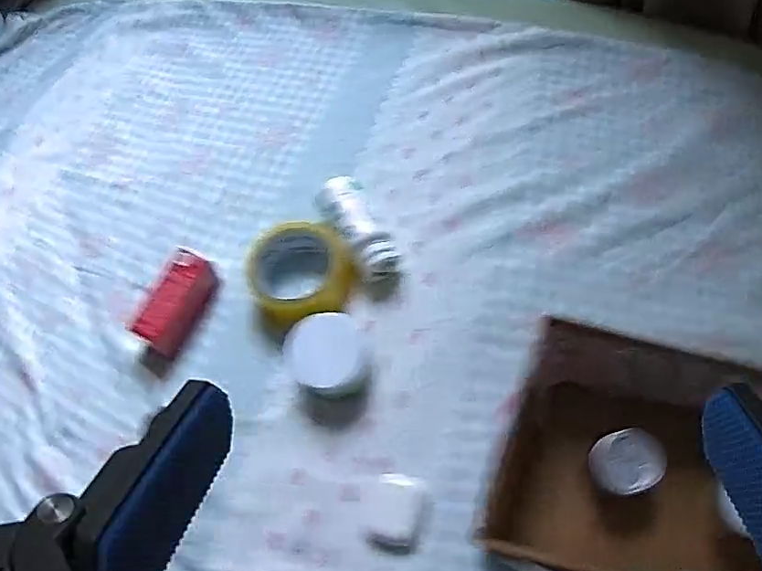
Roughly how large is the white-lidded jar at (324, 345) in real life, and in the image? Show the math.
True size: about 7.8 cm
Edge pixels: (319, 313), (334, 402)
Apparent size = sqrt((334 - 319)^2 + (402 - 313)^2) = 90 px
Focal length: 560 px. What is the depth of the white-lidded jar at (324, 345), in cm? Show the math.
Depth = focal length * true size / apparent size = 560 * 7.8 / 90 = 48.5 cm
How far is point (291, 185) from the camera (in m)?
0.61
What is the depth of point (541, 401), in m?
0.45
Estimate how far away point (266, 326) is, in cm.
51.9
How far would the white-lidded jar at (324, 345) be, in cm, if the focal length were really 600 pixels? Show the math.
Depth = focal length * true size / apparent size = 600 * 7.8 / 90 = 52.0 cm
